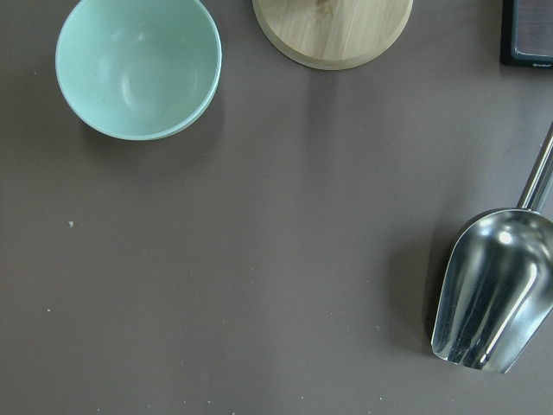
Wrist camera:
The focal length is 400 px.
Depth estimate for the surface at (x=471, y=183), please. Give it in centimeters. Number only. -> 37.1
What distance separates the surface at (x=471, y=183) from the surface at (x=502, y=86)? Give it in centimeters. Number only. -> 9.7
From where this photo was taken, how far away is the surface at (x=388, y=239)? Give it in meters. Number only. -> 0.370
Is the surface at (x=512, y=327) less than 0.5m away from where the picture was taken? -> Yes
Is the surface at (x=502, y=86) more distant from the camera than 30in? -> No
